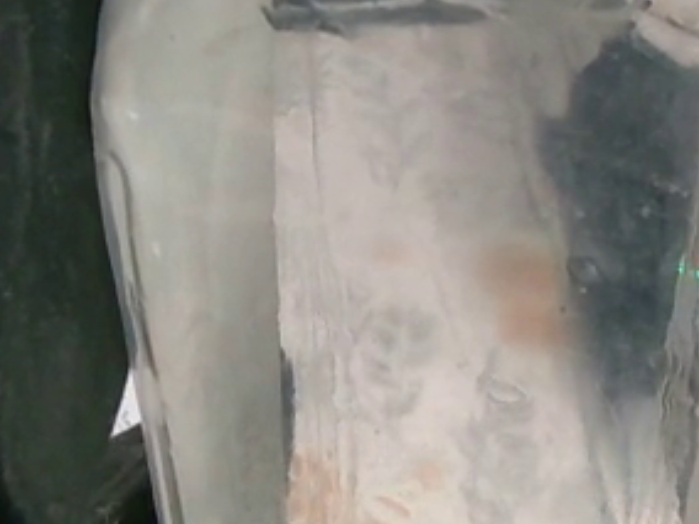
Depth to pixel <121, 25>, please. 2.8 in
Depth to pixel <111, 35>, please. 2.8 in
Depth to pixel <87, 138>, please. 2.8 in
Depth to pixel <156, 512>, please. 3.5 in
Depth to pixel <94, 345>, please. 2.9 in
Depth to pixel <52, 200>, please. 2.6 in
